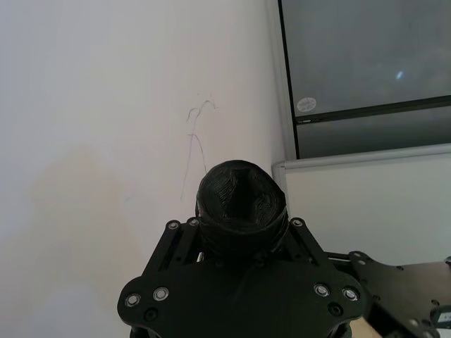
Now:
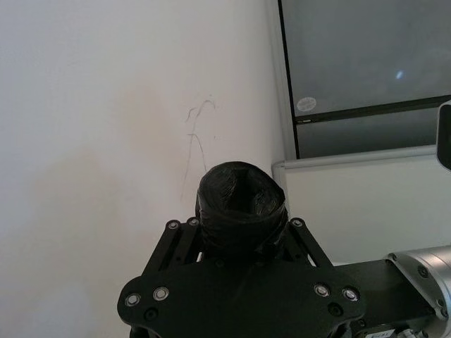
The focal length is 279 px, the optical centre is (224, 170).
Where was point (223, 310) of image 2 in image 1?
[221, 306]
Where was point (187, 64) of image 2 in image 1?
[187, 65]
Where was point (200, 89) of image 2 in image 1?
[200, 89]
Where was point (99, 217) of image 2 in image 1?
[100, 216]
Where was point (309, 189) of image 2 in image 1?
[309, 189]
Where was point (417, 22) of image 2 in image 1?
[417, 22]
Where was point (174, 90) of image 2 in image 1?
[174, 91]
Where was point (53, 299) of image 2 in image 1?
[55, 297]
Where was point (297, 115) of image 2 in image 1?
[297, 115]
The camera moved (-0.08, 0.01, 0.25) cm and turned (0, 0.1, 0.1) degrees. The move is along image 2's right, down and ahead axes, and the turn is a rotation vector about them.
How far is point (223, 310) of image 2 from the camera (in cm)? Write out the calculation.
Match in image 1: (221, 306)
Lens distortion: small
Corrected for the turn = (221, 306) rotated by (0, -0.1, -0.1) degrees = (221, 306)
Shift in y = 306 − 310 = -4 px, too small to triangulate
Estimated depth ≈ 9.9 cm
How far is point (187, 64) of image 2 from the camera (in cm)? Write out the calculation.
Match in image 1: (187, 65)
Lens distortion: small
Corrected for the turn = (187, 65) rotated by (0, -0.1, -0.1) degrees = (186, 65)
Shift in x = 186 − 187 = -1 px, too small to triangulate
Estimated depth ≈ 35.0 cm
